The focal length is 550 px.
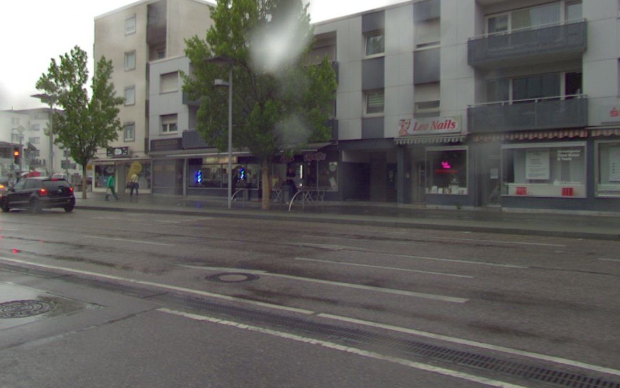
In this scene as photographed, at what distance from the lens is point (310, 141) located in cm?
2347

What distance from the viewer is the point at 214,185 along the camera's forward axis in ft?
120

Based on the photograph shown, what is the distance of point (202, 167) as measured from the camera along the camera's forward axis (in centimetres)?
3363

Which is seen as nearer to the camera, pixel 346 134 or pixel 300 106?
pixel 300 106

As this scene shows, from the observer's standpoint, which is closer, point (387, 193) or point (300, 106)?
point (300, 106)

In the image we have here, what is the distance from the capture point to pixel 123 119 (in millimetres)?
41551

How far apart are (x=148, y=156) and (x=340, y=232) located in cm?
2522

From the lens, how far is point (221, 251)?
10982mm

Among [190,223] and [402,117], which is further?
[402,117]

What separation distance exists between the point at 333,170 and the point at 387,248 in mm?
16722

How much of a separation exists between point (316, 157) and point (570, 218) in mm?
11579

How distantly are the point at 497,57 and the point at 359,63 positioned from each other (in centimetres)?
652

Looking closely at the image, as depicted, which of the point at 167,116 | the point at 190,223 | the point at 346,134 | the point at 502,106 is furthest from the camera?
the point at 167,116

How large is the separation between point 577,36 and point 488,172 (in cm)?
640

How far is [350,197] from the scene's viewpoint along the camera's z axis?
28.5 metres

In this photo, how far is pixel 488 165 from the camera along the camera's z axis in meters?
25.5

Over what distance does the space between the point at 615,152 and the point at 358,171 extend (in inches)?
443

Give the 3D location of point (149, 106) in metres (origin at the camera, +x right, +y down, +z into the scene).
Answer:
(-12.13, -6.44, 40.15)

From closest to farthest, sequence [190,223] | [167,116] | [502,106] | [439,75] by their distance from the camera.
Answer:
[190,223] < [502,106] < [439,75] < [167,116]

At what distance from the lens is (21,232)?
14758 mm

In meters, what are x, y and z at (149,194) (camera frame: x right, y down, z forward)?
(-12.37, 0.12, 41.30)

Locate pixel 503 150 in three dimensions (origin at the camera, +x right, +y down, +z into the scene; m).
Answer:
(7.67, -1.73, 23.64)

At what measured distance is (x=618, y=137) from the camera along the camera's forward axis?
21.3 metres
